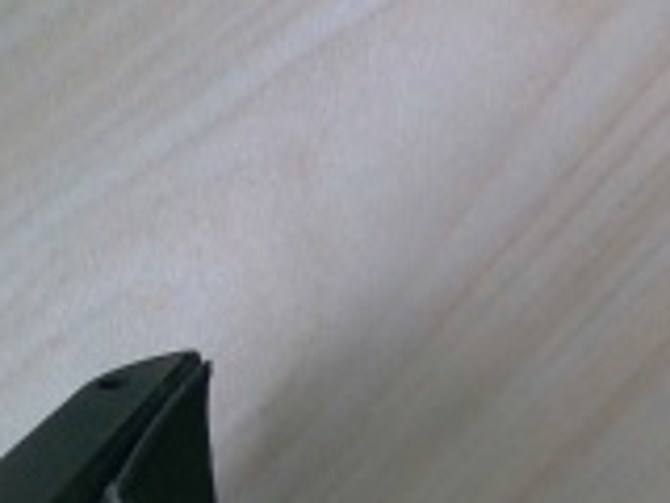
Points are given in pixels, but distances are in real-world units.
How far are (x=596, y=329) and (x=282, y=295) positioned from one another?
5.0 centimetres

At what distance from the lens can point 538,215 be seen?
0.467 ft

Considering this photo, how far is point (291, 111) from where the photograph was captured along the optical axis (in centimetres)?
14.4

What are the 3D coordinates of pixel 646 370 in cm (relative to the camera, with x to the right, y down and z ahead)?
(5.0, 1.9, 14.0)

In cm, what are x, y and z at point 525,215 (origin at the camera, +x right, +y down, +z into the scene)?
(3.0, -0.6, 14.2)

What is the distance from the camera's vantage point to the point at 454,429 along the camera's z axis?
5.50 inches

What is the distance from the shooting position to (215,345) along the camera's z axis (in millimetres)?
141

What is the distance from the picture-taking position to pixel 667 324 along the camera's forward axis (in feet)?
0.462

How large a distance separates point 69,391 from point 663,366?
92mm

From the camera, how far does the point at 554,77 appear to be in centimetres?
14.4

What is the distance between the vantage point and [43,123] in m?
0.144

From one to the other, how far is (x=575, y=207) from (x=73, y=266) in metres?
0.077

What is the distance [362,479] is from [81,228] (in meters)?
0.056

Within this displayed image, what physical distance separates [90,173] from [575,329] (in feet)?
0.255

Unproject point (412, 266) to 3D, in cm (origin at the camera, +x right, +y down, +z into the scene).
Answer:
(1.2, 0.2, 14.2)

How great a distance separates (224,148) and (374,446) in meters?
0.051

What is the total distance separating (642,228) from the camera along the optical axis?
0.466ft

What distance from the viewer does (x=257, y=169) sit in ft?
0.469
